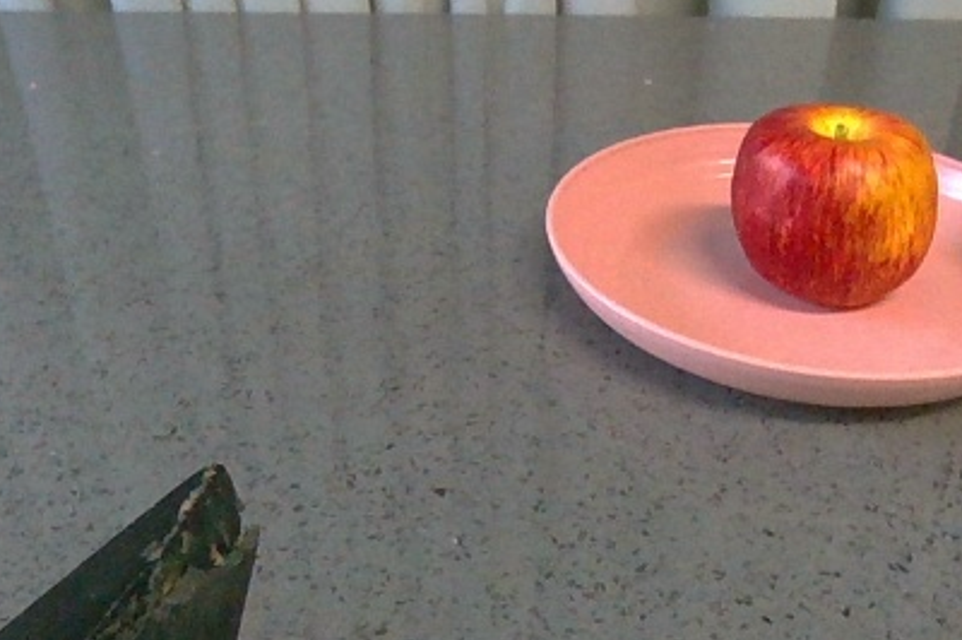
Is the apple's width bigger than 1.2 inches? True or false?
True.

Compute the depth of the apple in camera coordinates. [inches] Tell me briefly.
The depth is 12.2 inches.

